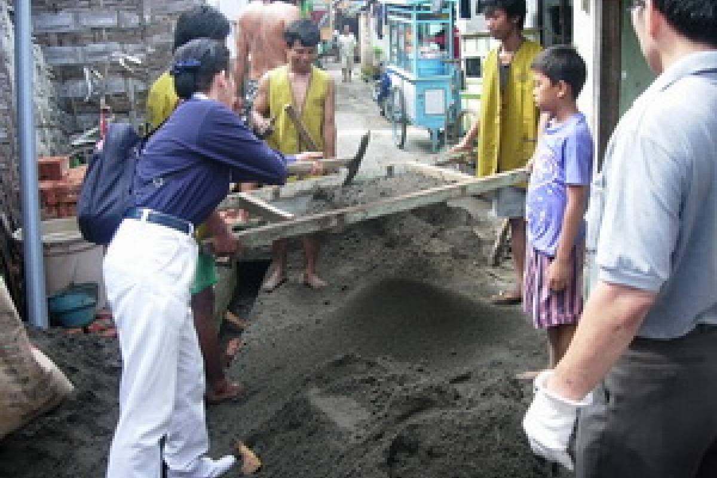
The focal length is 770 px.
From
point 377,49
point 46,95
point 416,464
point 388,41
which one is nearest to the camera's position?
point 416,464

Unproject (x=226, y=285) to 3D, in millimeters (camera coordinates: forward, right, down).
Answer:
(5895, -1007, 358)

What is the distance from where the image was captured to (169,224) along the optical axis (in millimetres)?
3350

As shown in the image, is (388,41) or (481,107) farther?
(388,41)

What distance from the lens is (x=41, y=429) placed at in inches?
154

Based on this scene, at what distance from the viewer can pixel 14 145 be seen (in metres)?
6.48

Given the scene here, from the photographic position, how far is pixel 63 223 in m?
5.97

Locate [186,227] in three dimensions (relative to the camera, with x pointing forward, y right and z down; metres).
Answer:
(3.40, -0.76, -0.05)

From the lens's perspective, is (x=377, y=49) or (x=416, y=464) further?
(x=377, y=49)

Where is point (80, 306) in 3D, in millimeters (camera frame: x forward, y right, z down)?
(5426, -1957, 477)

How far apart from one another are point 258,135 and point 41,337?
1.85 m

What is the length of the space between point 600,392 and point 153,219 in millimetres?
2052

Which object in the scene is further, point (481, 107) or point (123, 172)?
point (481, 107)

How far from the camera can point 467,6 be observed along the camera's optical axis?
1086 centimetres

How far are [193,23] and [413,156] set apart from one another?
684 cm

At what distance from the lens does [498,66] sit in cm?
507

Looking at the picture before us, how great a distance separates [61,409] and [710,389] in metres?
3.32

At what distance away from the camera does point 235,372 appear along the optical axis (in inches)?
192

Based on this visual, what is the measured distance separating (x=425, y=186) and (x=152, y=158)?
2.03m

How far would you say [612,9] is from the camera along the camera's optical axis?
501 centimetres

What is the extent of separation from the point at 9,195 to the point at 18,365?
2899 millimetres

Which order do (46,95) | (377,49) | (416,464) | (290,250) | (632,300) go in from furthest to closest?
(377,49) → (46,95) → (290,250) → (416,464) → (632,300)

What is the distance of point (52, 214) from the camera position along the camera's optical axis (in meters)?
6.32
